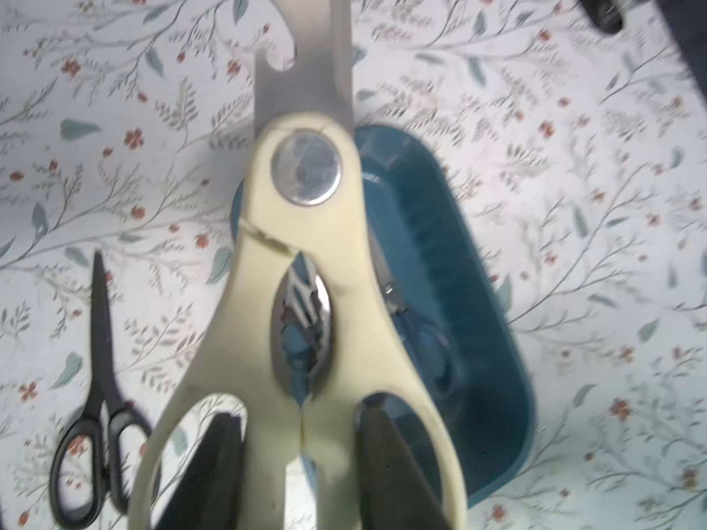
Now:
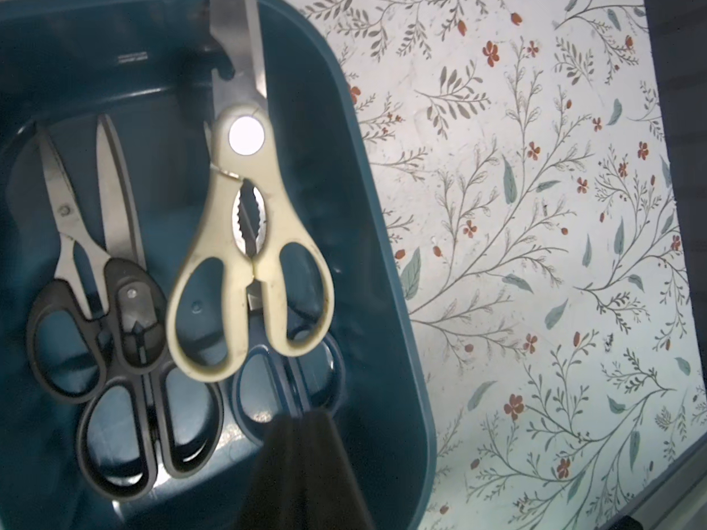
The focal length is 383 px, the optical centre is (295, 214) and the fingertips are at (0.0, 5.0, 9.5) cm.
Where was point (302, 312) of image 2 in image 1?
[417, 313]
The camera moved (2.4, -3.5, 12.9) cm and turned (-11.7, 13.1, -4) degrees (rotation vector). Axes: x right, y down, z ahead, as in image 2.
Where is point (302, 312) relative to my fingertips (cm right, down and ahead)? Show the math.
Same point in image 1: (417, 313)
Lens distortion: small
With the camera's turn undone = (417, 313) rotated by (11.7, -13.1, 4) degrees = (319, 235)
Shift in y = 235 - 312 = -77 px
Pixels from centre = 235 - 214 = 21 px
Depth = (focal length · move down - pixels from centre · move ahead) / shift = (383 · (-3.5) - 21 · 12.9) / (-77) = (-1340.5 - 270.9) / (-77) = -1611.4 / (-77) = 20.9 cm
Right of the camera ≈ 0.4 cm
Down from the camera ≈ 5.0 cm
From the fingertips = (right, down, depth) - fingertips = (0.4, 5.0, 20.9) - (0.0, 5.0, 9.5) = (0.4, 0.0, 11.4) cm
Between the fingers? no
